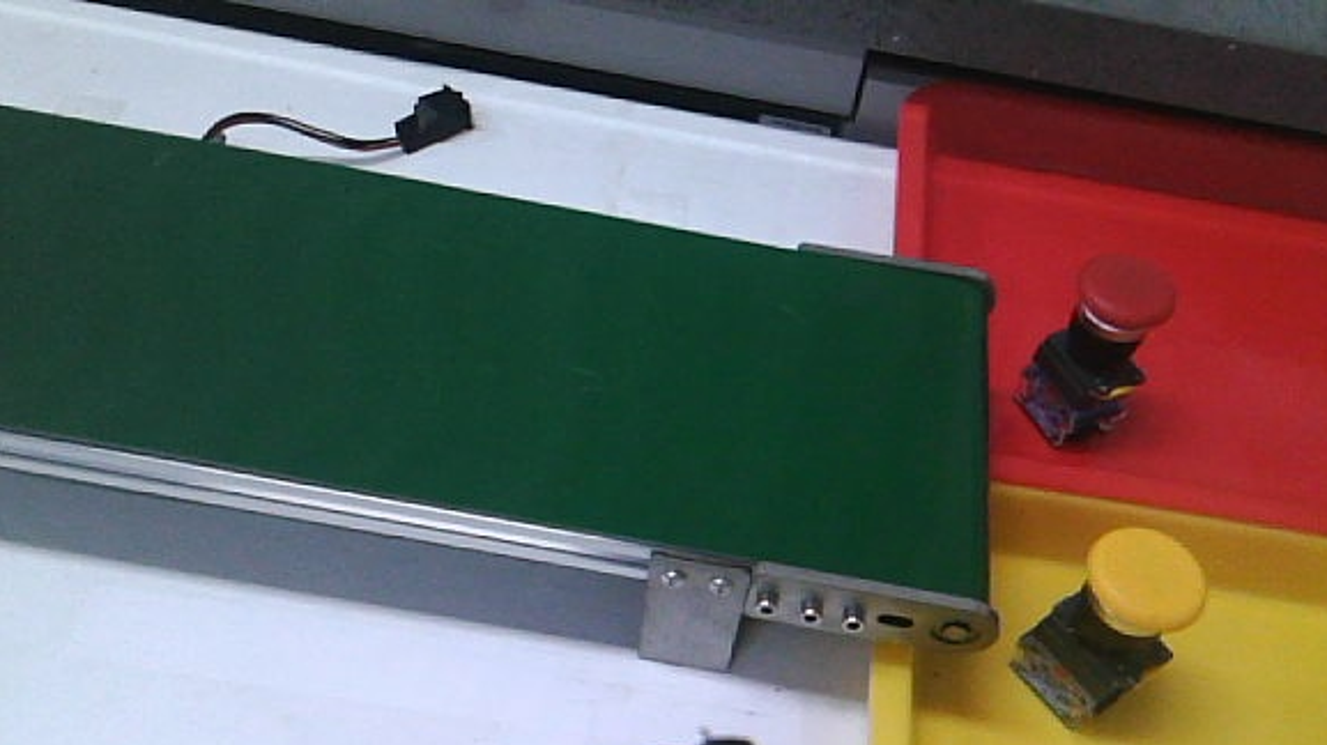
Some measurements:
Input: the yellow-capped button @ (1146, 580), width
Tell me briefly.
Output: Around 3.6 cm across.
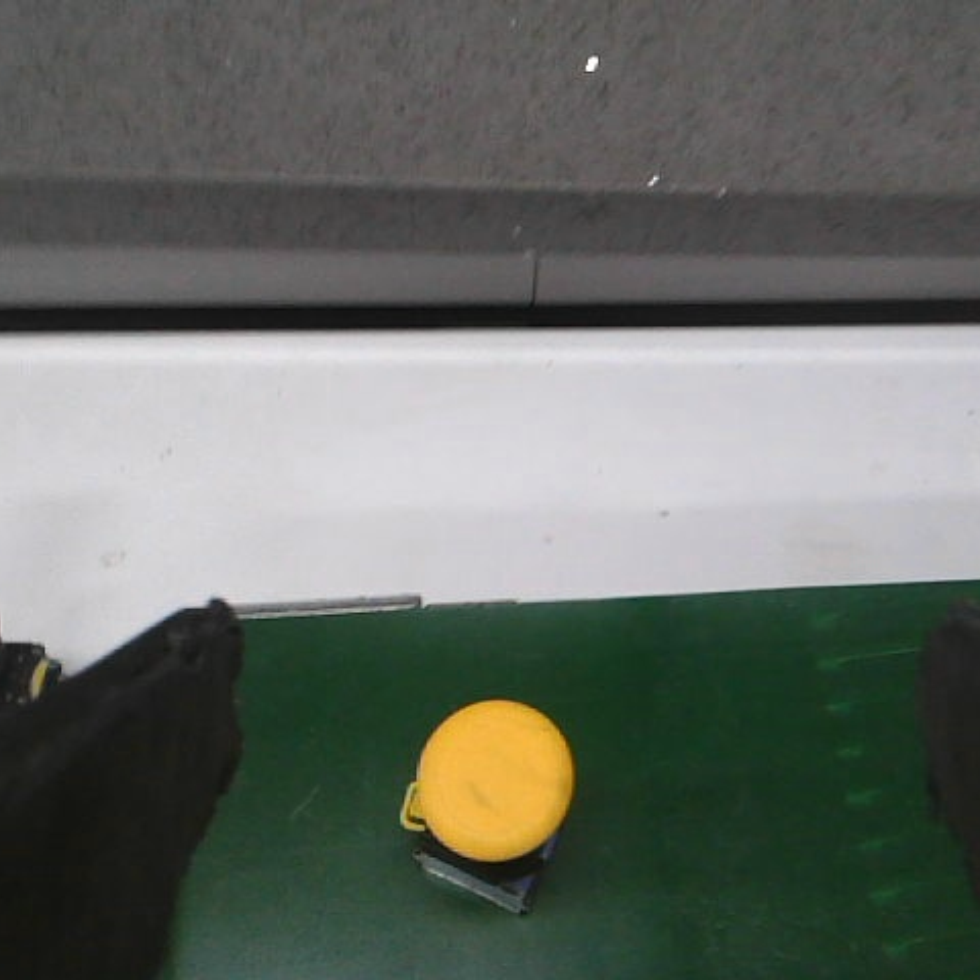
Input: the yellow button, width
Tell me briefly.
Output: Around 4.0 cm across.
